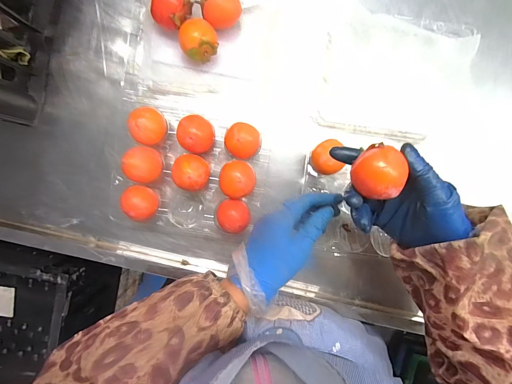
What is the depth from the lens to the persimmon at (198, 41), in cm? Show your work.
Edge pixels: (198, 17), (198, 64)
True span parallel to the image plane ≈ 5.7 cm
Apparent span = 64 - 17 = 47 px
Focal length ≈ 290 px
Depth = focal length * true span / apparent span = 290 * 5.7 / 47 = 35.2 cm
